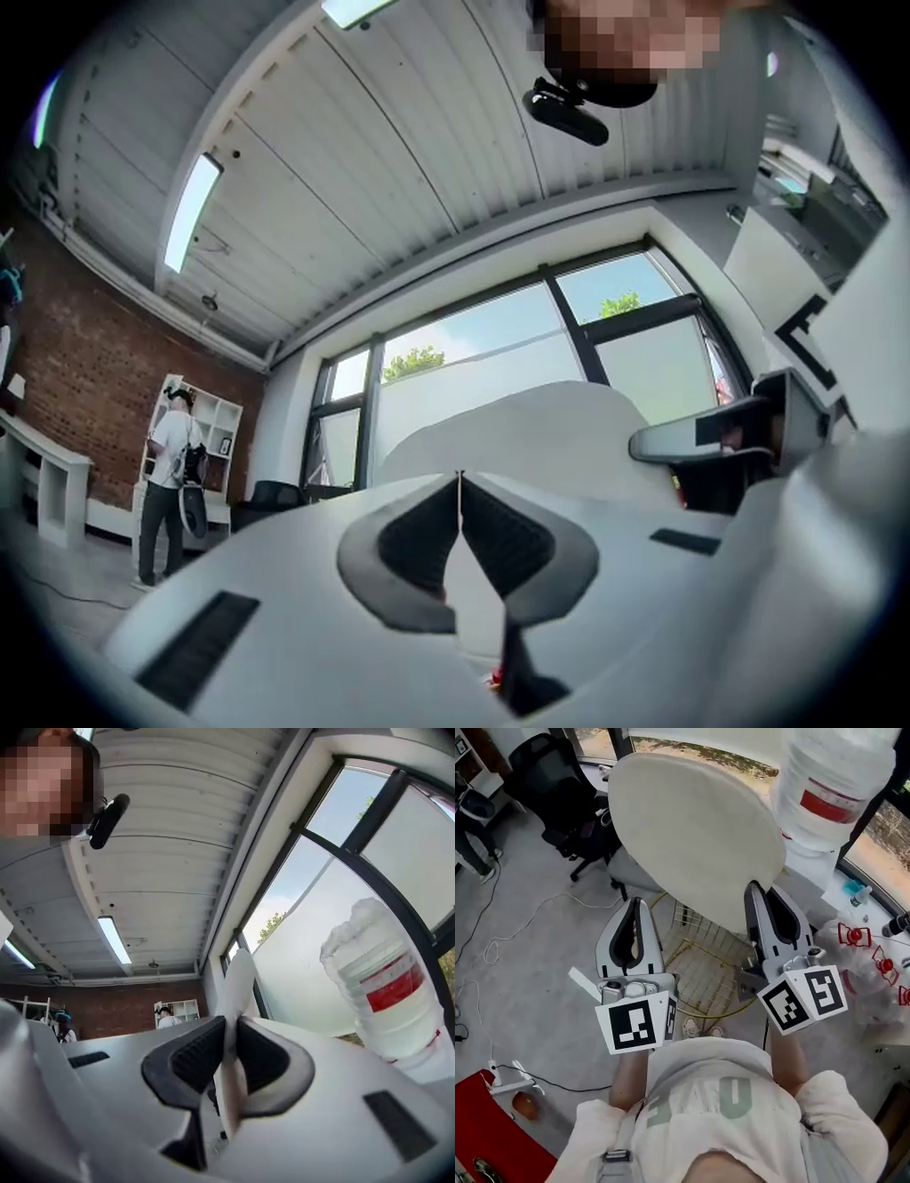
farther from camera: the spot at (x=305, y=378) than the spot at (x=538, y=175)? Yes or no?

Yes

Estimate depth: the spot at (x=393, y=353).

1.97 meters

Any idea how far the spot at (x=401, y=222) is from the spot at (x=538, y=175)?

1.05 meters

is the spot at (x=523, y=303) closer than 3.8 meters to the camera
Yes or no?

Yes

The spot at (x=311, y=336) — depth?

2.18 meters

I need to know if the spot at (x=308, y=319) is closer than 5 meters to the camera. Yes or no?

Yes

